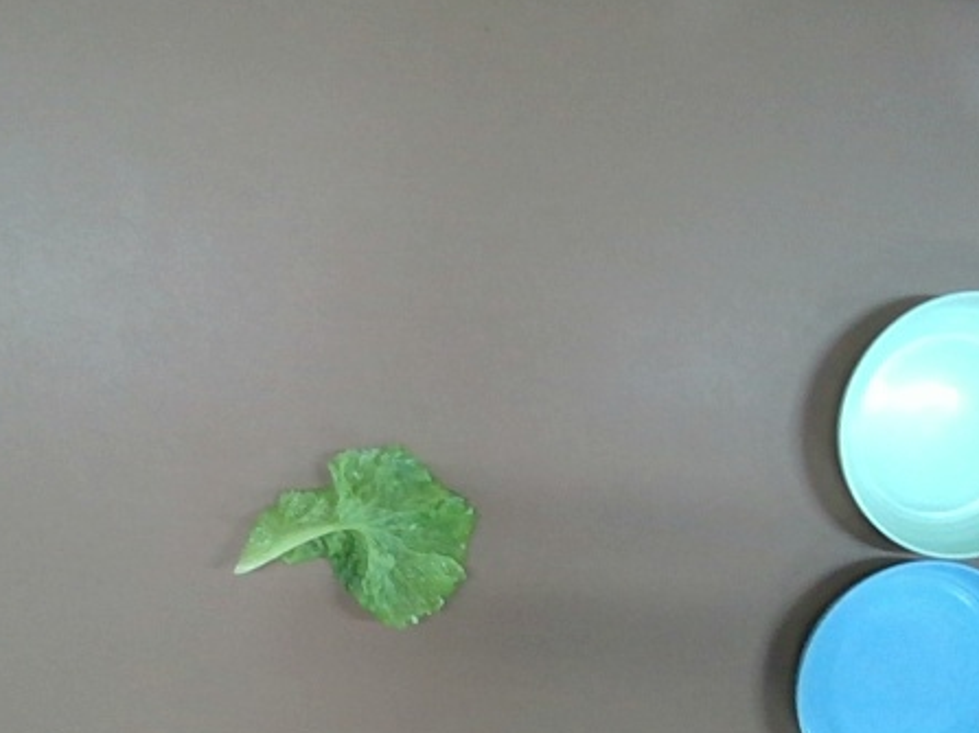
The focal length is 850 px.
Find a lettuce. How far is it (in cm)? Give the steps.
Location: (393, 530)
Edge pixels: (281, 497), (465, 561)
Apparent size = sqrt((465 - 281)**2 + (561 - 497)**2) = 195 px
Physical size ~ 14.3 cm
Depth = focal length * physical size / apparent size = 850 * 14.3 / 195 = 62.3 cm
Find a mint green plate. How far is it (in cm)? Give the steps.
Location: (953, 399)
Edge pixels: (950, 296), (950, 556)
Apparent size = 556 - 296 = 260 px
Physical size ~ 19.6 cm
Depth = focal length * physical size / apparent size = 850 * 19.6 / 260 = 64.1 cm
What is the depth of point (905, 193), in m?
0.630
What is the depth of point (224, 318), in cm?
60.5
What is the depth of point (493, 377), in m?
0.624
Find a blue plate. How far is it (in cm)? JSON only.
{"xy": [918, 694], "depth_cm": 66.8}
